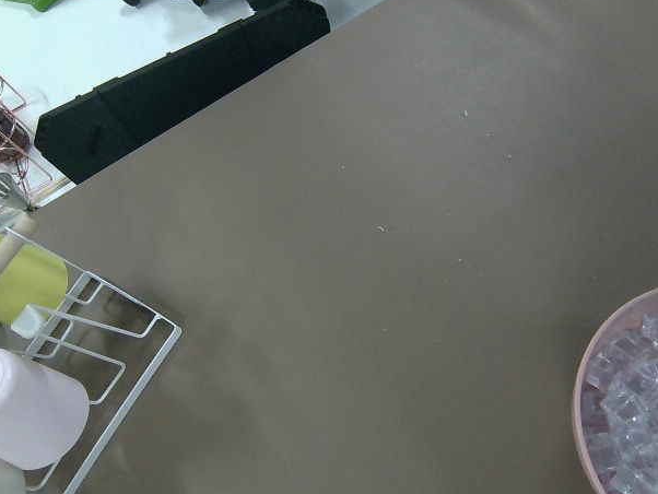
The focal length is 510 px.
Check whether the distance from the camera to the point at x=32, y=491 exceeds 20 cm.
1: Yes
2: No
1
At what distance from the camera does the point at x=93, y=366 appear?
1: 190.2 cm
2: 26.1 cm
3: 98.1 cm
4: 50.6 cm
4
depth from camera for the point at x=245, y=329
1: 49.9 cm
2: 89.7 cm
1
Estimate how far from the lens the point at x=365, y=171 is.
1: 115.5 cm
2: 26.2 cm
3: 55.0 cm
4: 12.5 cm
3
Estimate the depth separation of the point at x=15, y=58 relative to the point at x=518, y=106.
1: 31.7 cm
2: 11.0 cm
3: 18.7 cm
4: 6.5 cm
1
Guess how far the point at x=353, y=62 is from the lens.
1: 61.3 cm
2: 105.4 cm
1
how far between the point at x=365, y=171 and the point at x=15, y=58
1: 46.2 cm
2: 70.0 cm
2
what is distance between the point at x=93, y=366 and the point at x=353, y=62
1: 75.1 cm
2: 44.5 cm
2
